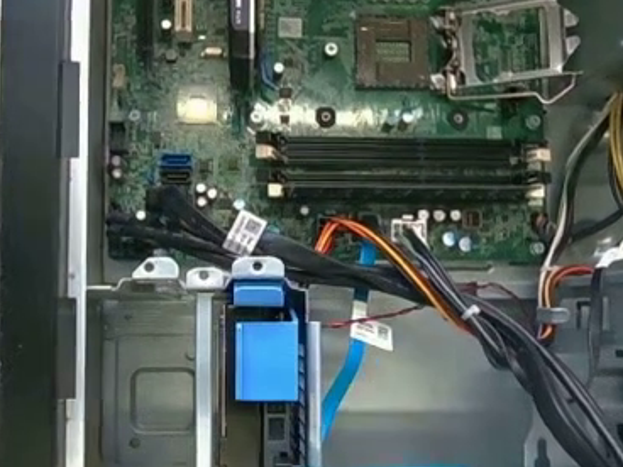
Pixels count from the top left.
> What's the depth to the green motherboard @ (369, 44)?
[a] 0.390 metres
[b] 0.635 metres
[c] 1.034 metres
a
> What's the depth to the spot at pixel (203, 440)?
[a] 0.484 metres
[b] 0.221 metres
b
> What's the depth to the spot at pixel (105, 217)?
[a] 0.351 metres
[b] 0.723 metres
a
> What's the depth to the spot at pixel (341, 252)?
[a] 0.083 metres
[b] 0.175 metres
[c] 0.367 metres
c
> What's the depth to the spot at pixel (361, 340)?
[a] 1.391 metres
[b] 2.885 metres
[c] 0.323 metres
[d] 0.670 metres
c
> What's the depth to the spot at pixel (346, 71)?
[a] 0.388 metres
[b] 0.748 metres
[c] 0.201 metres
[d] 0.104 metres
a
